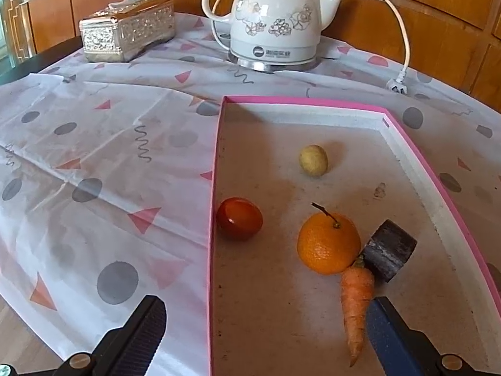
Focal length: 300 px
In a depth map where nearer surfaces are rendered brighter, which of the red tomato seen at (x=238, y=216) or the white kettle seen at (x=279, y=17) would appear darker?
the white kettle
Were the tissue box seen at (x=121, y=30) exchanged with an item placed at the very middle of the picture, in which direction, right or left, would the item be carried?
left
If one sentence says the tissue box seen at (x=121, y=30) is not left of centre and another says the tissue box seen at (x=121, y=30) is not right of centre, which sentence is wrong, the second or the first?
the first
